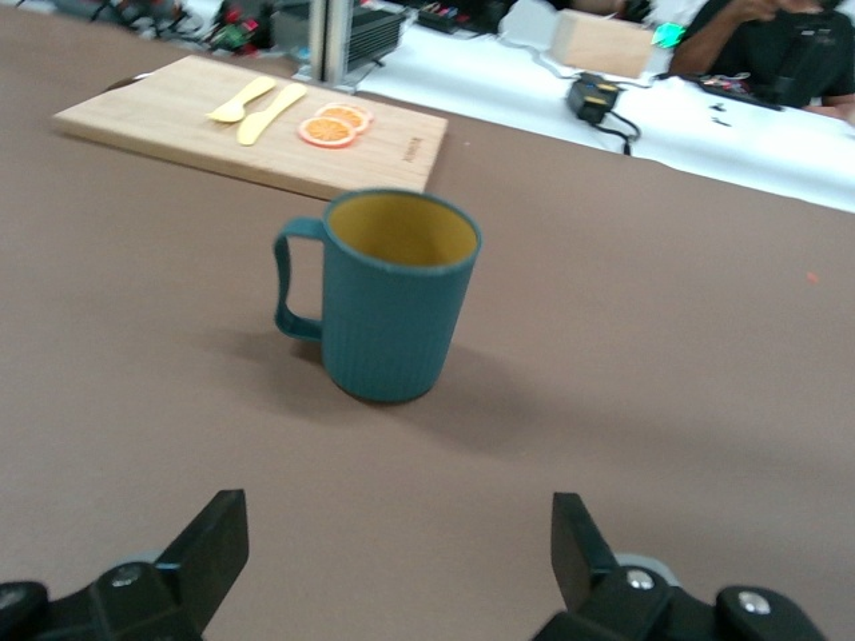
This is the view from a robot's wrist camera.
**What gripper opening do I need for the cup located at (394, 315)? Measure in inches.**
About 4.2 inches.

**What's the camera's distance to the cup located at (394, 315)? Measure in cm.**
I'd say 25.7 centimeters.

